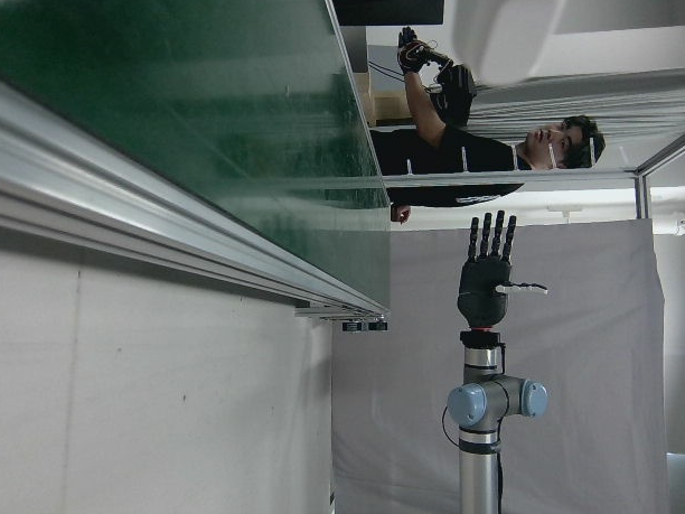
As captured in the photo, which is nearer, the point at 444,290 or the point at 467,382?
the point at 467,382

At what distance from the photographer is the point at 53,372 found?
0.415 m

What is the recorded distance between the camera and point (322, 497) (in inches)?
56.41

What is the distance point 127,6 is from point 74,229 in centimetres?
7.2

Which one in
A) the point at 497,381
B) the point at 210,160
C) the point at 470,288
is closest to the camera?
the point at 210,160

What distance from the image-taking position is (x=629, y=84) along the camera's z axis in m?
2.408

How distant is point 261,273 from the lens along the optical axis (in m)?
0.303

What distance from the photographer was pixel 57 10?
0.416 feet

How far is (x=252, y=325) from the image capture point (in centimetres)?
88.2

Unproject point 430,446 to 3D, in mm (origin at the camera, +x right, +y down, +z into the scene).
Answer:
(259, 557, 1519)

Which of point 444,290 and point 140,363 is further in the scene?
point 444,290

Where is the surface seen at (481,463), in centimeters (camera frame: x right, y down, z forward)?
(27.7, 40.9, 102.3)

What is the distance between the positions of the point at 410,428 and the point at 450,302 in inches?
15.42

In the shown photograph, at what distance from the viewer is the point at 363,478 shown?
155.2cm

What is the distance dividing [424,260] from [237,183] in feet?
4.511

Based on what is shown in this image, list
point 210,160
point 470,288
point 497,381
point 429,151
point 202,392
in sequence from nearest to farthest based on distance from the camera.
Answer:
point 210,160 → point 202,392 → point 497,381 → point 470,288 → point 429,151

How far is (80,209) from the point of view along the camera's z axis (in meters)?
0.145

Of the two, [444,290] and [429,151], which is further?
[429,151]

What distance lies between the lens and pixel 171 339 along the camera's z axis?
604 millimetres

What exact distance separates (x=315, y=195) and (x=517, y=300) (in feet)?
4.057

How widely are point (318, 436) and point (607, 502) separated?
834mm

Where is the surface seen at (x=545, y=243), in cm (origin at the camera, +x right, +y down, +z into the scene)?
(60.5, -4.0, 153.1)

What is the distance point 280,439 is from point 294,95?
2.719 ft
